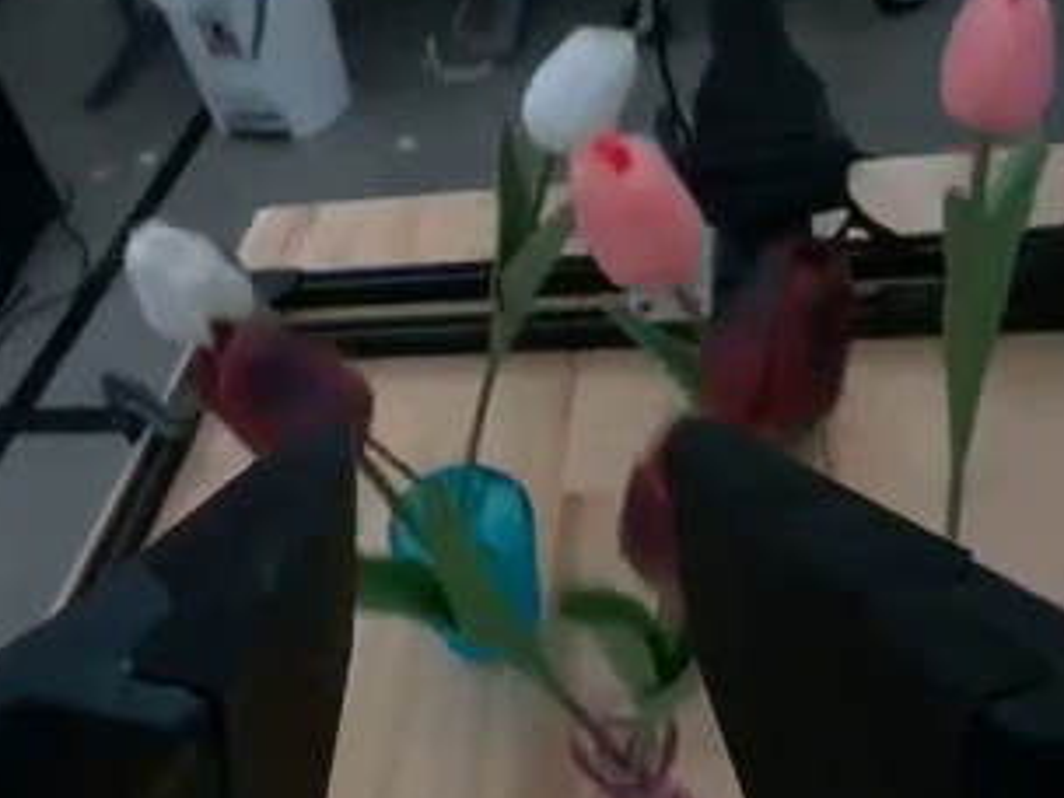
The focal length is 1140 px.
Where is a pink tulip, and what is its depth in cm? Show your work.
Position in the image: (642, 229)
Endpoints: (591, 139), (675, 284)
Size in the image = sqrt((675 - 591)^2 + (284 - 139)^2) = 168 px
Physical size ≈ 4.6 cm
Distance from the camera = focal length * physical size / size in the image = 1140 * 4.6 / 168 = 31.2 cm
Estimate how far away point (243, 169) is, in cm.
272.2
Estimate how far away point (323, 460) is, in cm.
9.4
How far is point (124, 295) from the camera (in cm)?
241.6
